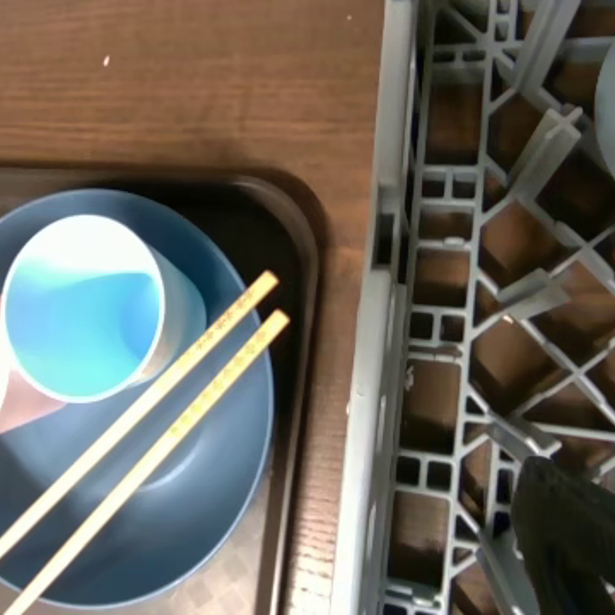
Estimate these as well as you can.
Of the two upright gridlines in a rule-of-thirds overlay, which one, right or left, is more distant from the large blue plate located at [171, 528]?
right
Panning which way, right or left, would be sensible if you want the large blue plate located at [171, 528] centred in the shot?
left
